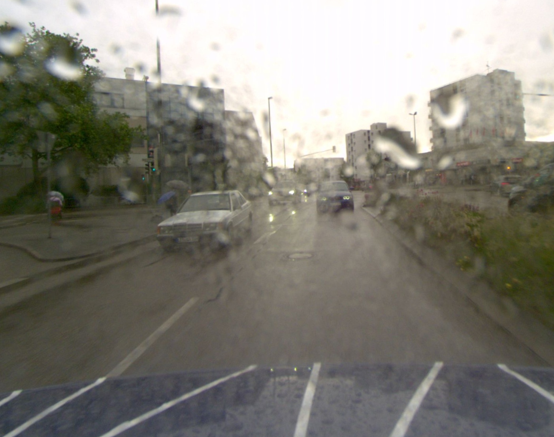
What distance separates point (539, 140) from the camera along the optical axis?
59.1 metres

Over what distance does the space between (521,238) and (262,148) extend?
62.0 m

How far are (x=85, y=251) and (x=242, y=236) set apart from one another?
13.3ft

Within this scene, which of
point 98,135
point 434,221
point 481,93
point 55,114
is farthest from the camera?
point 481,93

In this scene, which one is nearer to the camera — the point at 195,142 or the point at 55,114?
the point at 55,114

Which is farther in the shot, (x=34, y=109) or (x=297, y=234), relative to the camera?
(x=34, y=109)

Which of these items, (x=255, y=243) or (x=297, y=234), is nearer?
(x=255, y=243)

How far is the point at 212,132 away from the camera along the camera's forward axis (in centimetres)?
4925

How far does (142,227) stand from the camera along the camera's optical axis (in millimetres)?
15280

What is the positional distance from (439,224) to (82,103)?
3257cm

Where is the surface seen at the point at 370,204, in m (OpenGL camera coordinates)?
(4.90, 0.76, -17.94)

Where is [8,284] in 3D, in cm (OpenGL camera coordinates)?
(-491, -117, -752)

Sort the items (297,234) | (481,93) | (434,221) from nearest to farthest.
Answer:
(434,221) → (297,234) → (481,93)

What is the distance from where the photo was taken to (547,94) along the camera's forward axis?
17.4m

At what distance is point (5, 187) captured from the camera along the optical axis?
4095 cm

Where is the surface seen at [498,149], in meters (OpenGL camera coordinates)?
(40.45, 12.38, -59.86)

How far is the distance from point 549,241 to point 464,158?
71.5 m

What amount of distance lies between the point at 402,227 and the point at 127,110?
43547 millimetres

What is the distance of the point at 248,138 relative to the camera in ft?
210

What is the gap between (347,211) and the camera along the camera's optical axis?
16.9m

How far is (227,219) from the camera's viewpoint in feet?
30.4

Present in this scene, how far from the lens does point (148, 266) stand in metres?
8.16

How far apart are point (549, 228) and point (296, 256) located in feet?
15.7
